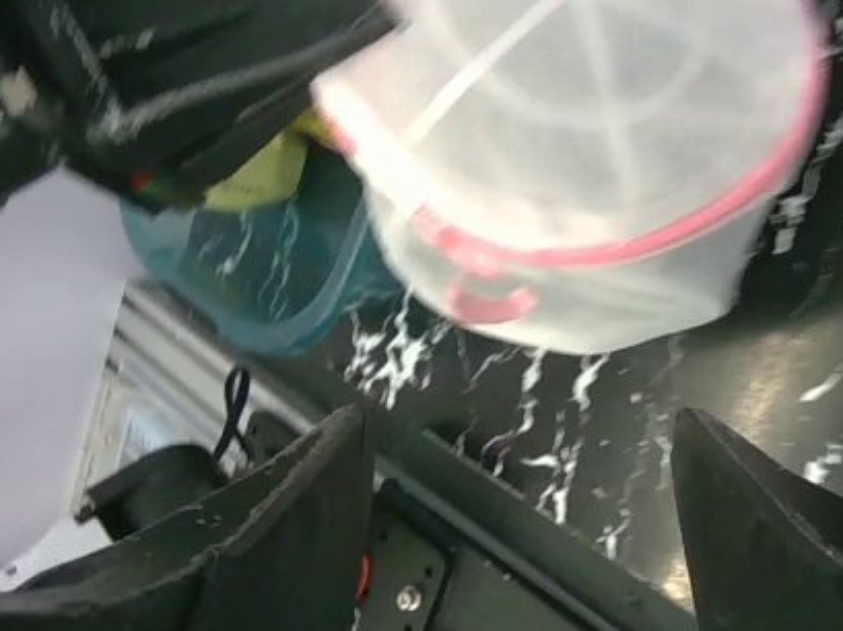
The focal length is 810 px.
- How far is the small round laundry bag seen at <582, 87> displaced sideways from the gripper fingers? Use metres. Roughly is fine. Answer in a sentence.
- The horizontal offset in the image from the tool tip to the small round laundry bag seen at <582, 87> is 0.02 m to the right.
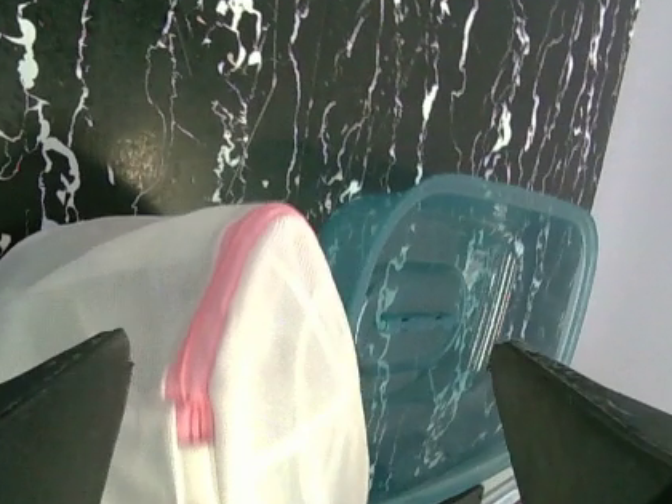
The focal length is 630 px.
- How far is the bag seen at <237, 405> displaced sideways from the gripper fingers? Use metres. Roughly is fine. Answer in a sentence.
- The horizontal offset in the image from the tool tip to the bag seen at <237, 405> is 0.02 m to the left.
